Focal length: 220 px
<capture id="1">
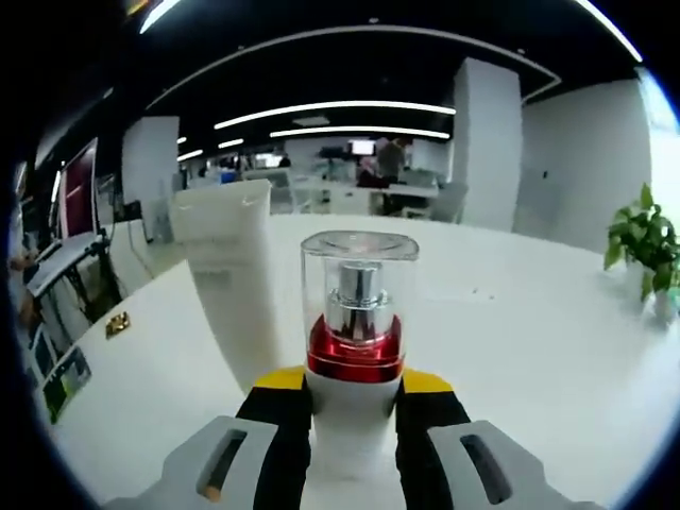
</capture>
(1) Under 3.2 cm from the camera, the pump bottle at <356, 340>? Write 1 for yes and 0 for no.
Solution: 0
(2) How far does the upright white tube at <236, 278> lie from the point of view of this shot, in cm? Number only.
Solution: 9.7
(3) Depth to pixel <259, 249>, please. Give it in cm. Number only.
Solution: 9.6
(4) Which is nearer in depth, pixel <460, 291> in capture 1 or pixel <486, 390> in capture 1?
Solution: pixel <486, 390> in capture 1
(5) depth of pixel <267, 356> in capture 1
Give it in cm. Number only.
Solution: 11.8
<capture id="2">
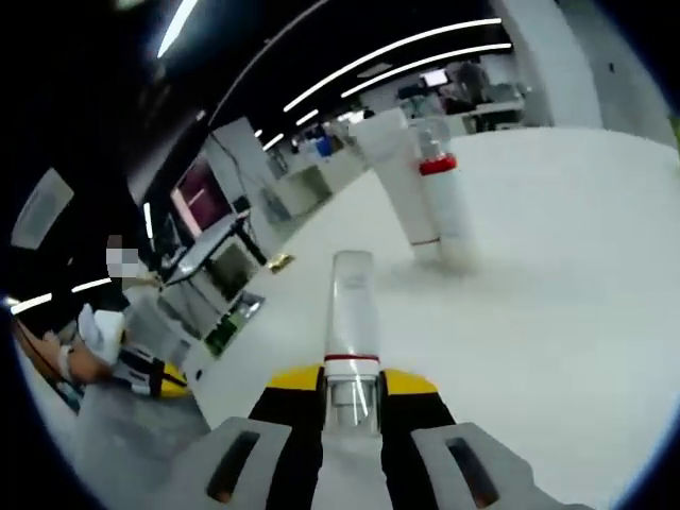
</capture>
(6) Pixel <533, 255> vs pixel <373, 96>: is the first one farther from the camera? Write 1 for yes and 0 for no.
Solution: 0
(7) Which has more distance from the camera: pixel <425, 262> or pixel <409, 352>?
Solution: pixel <425, 262>
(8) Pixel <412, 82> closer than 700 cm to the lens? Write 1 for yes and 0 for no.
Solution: 1
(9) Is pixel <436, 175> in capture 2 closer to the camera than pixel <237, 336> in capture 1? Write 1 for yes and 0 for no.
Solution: 0
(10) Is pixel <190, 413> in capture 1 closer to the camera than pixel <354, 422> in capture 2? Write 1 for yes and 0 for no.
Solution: 0
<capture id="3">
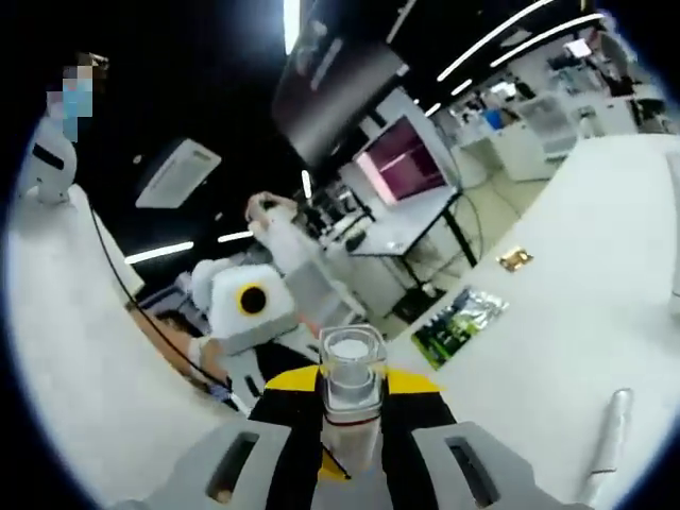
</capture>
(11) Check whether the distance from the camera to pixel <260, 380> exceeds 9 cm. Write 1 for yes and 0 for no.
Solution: 1
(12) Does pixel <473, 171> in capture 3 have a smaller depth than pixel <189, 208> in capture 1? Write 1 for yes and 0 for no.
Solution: 0
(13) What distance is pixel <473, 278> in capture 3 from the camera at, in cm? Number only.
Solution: 41.8
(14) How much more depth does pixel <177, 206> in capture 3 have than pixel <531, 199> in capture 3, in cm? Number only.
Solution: 63.9
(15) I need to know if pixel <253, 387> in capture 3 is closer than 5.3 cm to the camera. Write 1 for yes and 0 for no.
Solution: 0
